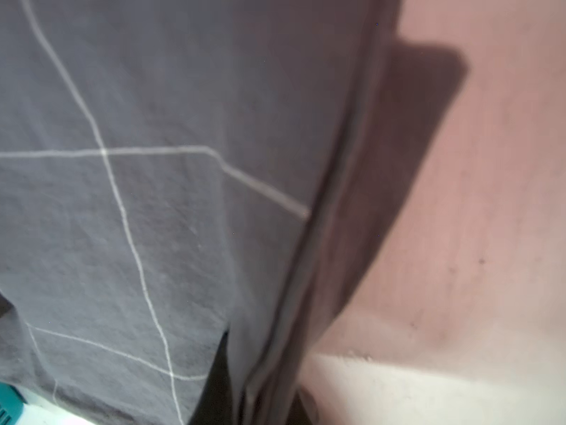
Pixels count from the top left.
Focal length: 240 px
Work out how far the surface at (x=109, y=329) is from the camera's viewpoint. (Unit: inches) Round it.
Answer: 4 inches from the camera.
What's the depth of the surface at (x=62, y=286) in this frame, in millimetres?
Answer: The camera is 94 millimetres from the surface at (x=62, y=286).
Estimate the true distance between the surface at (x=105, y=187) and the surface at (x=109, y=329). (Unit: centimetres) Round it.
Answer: 7 centimetres
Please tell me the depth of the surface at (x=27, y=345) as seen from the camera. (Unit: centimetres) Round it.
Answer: Roughly 14 centimetres.
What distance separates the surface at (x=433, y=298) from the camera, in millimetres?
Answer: 70 millimetres.
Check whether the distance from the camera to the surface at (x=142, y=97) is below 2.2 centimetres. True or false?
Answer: False.
